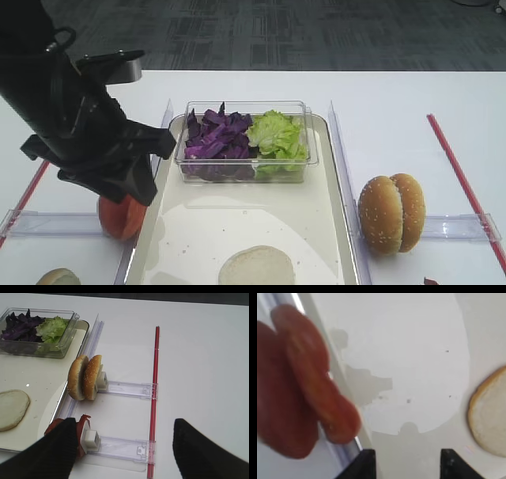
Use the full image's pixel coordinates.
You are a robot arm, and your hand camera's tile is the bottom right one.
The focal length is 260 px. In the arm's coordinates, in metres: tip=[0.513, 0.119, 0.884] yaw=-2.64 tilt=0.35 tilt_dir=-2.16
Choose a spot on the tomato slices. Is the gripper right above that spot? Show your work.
Tomato slices: pixel (290, 388)
Where the gripper would land: (368, 416)
Offset right in the image ≈ -0.052 m
Offset up in the image ≈ 0.033 m
Image right, in the arm's axes = (cos(yaw), sin(yaw)) = (cos(-2.64), sin(-2.64)) = (-0.877, -0.481)
Image up, in the arm's axes = (-sin(yaw), cos(yaw)) = (0.481, -0.877)
Move = offset right * image right + offset up * image up = -0.052 * (-0.877, -0.481) + 0.033 * (0.481, -0.877) = (0.061, -0.004) m
New position = tip + move = (0.513, 0.119) + (0.061, -0.004) = (0.574, 0.115) m
Length of the move = sqrt(0.061^2 + (-0.004)^2) = 0.061 m
Lined up (within 0.02 m)? 0.061 >= 0.02, so no
